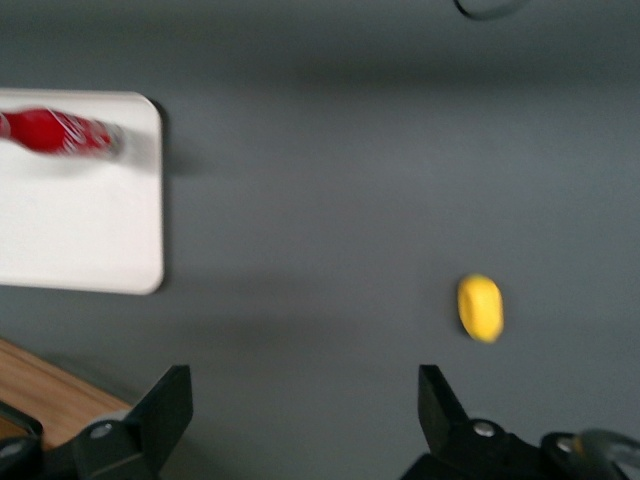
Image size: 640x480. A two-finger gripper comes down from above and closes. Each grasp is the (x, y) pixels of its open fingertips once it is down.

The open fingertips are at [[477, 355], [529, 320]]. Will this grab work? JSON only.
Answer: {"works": false, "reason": "misses"}

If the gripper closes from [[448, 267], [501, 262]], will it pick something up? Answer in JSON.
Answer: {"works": false, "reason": "misses"}

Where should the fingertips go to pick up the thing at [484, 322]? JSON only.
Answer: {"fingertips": [[451, 307], [503, 302]]}

